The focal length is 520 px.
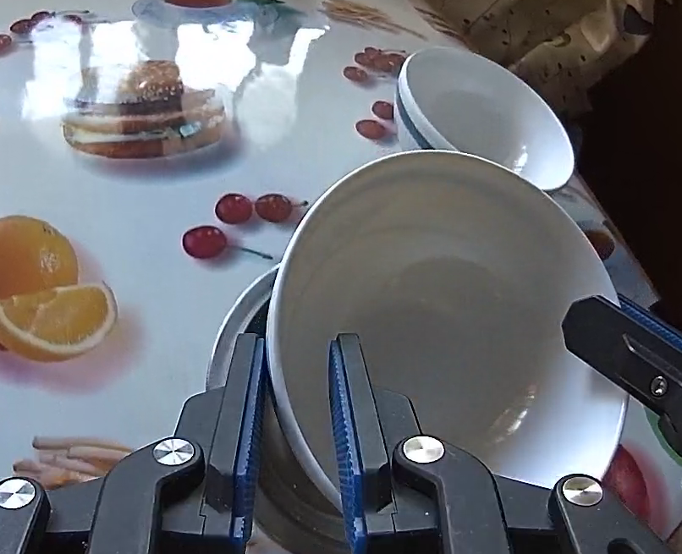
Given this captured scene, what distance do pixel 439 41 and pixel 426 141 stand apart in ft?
0.744

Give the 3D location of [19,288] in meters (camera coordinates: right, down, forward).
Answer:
(-0.131, 0.008, 0.185)

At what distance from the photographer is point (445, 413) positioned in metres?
0.161

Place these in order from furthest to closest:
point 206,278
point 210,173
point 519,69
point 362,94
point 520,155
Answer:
1. point 519,69
2. point 362,94
3. point 520,155
4. point 210,173
5. point 206,278

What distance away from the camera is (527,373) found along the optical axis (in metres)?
0.162

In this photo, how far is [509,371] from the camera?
0.163m

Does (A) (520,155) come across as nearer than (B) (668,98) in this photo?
Yes

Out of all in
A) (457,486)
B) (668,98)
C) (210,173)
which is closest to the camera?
(457,486)

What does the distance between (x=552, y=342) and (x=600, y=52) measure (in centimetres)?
56.0

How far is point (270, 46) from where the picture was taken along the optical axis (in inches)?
12.93

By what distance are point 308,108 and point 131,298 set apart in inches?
6.51

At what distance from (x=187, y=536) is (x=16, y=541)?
0.97 inches

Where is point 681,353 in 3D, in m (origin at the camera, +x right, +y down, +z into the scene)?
(0.094, 0.024, 0.120)

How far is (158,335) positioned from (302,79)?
199 mm

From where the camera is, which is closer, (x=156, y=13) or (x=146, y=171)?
(x=146, y=171)

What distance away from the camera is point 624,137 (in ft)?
2.991

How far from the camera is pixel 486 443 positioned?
0.522 ft

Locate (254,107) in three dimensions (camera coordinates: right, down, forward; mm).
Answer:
(-50, -98, 289)

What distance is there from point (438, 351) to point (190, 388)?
3.80 inches

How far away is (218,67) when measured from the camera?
29.8 centimetres

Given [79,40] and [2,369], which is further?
[79,40]

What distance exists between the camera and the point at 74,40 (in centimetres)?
26.9

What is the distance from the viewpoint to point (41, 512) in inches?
2.41
